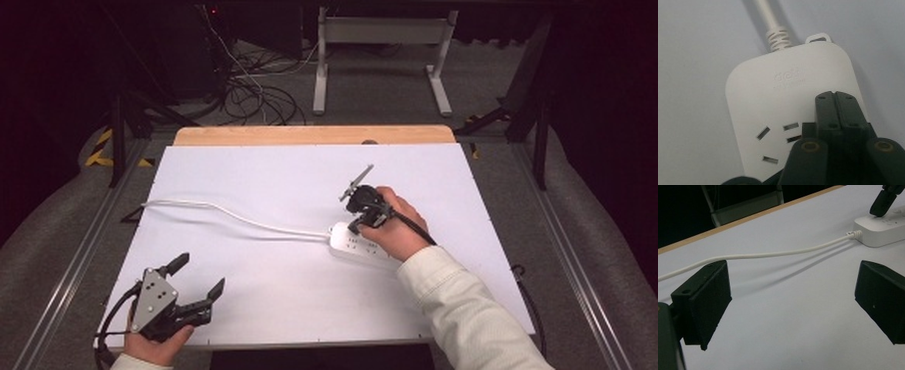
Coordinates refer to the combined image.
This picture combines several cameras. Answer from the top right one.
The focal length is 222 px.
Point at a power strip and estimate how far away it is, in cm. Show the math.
Position in the image: (787, 83)
Endpoints: (734, 128), (856, 81)
Apparent size = sqrt((856 - 734)^2 + (128 - 81)^2) = 131 px
Actual size: about 6.3 cm
Distance from the camera = focal length * actual size / apparent size = 222 * 6.3 / 131 = 10.7 cm
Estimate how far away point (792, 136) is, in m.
0.106
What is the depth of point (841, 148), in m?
0.075
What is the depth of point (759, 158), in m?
0.106
